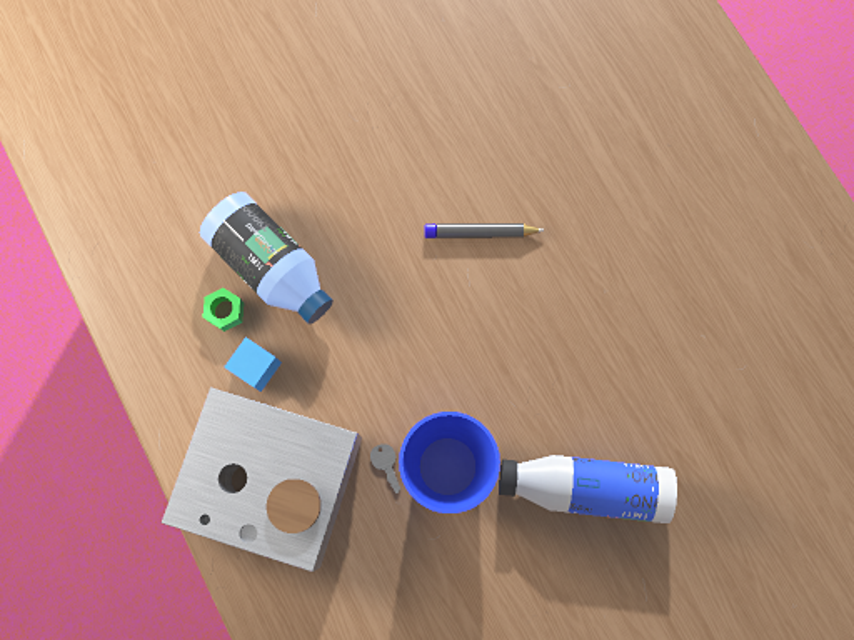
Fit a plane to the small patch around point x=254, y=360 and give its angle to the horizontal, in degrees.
around 0 degrees
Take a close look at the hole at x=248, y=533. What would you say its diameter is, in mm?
around 15 millimeters
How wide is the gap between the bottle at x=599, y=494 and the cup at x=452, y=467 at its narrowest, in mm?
around 13 millimeters
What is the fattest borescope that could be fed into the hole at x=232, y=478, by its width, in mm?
around 24 millimeters
